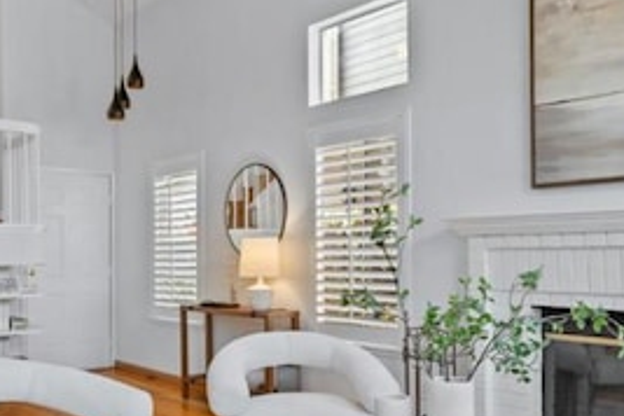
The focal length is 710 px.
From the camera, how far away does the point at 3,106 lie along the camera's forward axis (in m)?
6.58

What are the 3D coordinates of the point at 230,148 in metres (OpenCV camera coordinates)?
(-0.68, -0.47, 5.83)

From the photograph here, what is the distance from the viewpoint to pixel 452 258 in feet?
13.6

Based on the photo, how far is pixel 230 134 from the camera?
584 cm

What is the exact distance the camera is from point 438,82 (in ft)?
14.1

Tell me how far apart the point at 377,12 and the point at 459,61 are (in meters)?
0.83

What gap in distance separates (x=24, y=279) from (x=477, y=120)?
4181 mm

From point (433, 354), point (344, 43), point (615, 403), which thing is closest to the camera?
point (433, 354)

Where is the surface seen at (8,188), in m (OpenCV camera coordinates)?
(-2.75, -0.17, 6.29)

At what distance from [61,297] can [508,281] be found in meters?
4.57

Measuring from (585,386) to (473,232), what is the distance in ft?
3.16

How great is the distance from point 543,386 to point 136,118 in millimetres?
4710

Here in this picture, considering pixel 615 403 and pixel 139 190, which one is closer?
pixel 615 403

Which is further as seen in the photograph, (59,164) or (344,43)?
(59,164)

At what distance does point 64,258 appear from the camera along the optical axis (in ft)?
22.2

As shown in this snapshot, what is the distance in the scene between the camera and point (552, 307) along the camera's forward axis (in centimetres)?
366

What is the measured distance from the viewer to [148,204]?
6732 millimetres

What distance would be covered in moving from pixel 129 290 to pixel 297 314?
8.06 ft

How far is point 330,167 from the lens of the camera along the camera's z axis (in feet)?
16.3

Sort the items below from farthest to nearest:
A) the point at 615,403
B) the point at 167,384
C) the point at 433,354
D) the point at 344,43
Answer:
the point at 167,384 > the point at 344,43 > the point at 615,403 > the point at 433,354

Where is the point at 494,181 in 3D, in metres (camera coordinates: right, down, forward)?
(0.99, -0.13, 3.99)

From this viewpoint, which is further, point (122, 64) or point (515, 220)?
point (122, 64)

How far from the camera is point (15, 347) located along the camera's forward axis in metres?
6.23
